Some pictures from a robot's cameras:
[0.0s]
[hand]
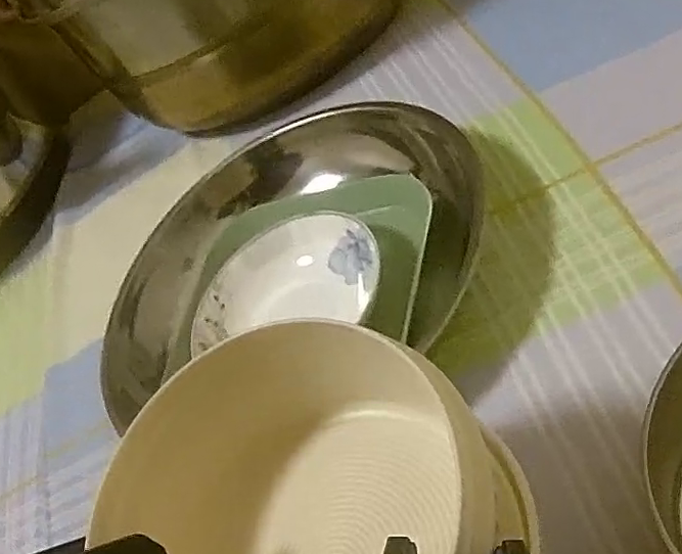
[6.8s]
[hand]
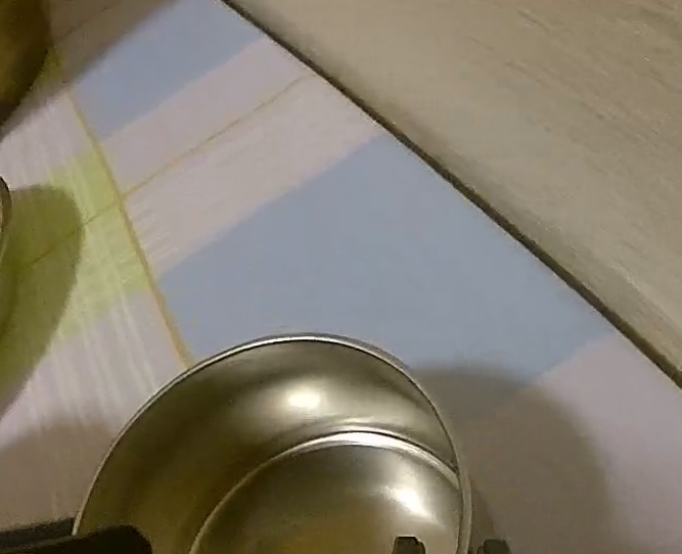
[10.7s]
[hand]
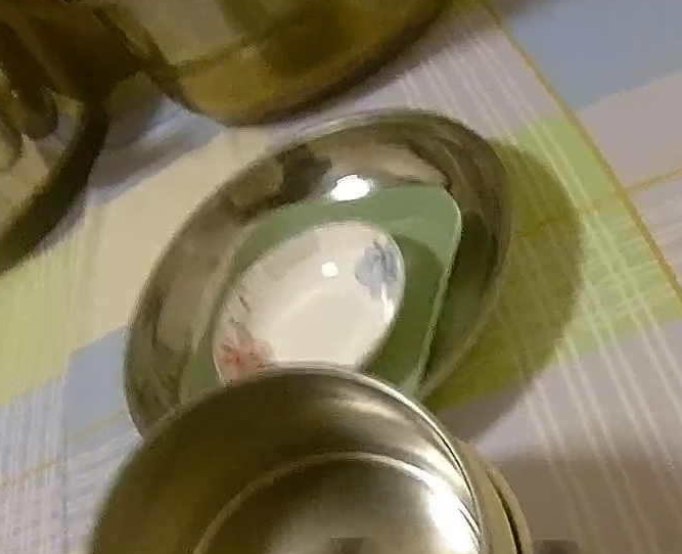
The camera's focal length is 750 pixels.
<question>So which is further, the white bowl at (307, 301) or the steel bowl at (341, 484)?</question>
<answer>The white bowl</answer>
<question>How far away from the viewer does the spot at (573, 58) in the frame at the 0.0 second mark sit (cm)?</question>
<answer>Approximately 40.3 cm</answer>
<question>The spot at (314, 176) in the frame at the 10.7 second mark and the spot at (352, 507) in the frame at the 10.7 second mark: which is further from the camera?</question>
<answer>The spot at (314, 176) in the frame at the 10.7 second mark</answer>
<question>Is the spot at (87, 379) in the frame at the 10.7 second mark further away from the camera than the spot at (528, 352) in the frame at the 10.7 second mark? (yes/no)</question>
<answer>Yes</answer>
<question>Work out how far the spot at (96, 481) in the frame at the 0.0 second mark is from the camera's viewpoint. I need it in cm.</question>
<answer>Approximately 39.2 cm</answer>
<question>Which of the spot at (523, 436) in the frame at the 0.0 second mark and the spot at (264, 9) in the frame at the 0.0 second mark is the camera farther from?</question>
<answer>The spot at (264, 9) in the frame at the 0.0 second mark</answer>
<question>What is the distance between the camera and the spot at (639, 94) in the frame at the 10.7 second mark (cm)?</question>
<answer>Approximately 37.5 cm</answer>
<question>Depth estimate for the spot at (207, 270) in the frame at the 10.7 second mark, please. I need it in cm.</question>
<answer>Approximately 41.9 cm</answer>
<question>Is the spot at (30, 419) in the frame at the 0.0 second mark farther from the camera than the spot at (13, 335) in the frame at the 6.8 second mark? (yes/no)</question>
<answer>Yes</answer>
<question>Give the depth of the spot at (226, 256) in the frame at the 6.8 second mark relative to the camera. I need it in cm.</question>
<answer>Approximately 32.5 cm</answer>
